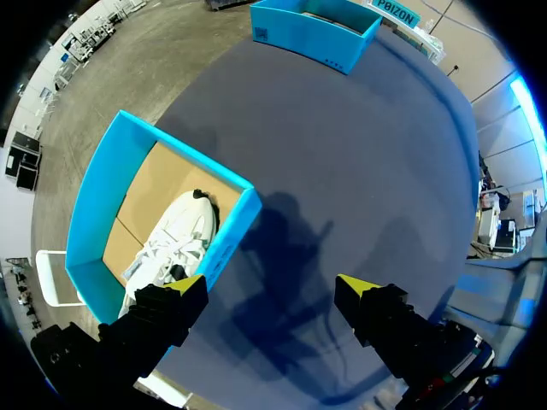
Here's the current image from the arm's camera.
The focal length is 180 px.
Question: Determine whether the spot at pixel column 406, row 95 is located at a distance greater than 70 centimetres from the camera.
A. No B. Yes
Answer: A

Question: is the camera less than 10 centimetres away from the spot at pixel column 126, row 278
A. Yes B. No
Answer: B

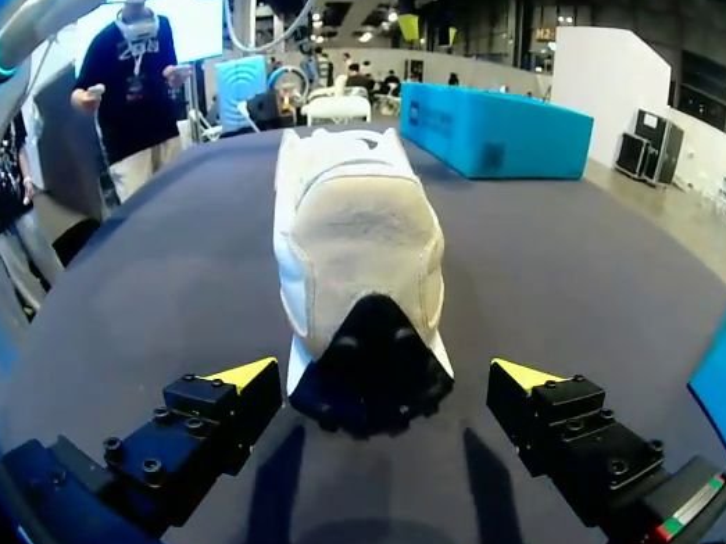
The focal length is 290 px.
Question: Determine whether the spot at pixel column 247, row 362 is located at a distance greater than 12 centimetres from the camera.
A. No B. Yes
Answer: B

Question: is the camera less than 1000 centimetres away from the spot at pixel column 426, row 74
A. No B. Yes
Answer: B

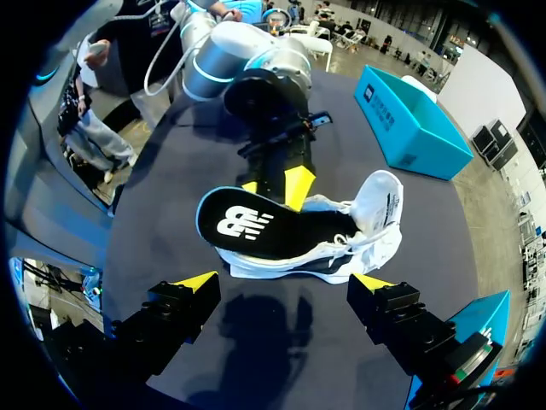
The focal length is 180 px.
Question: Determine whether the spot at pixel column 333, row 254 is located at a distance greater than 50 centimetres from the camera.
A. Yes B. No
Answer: B

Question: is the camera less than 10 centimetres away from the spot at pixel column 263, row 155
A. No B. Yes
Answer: A

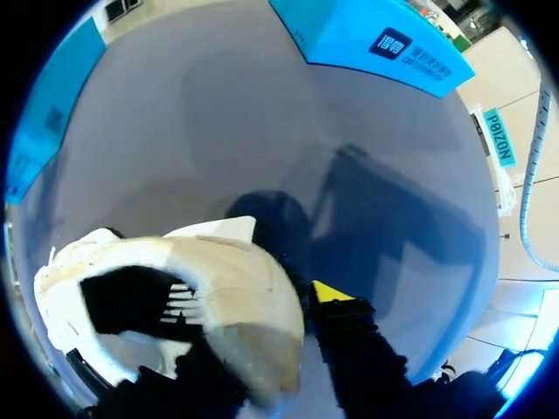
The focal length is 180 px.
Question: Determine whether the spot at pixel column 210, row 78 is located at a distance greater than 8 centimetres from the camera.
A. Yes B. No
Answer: A

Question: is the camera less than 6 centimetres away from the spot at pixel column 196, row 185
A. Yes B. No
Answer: B

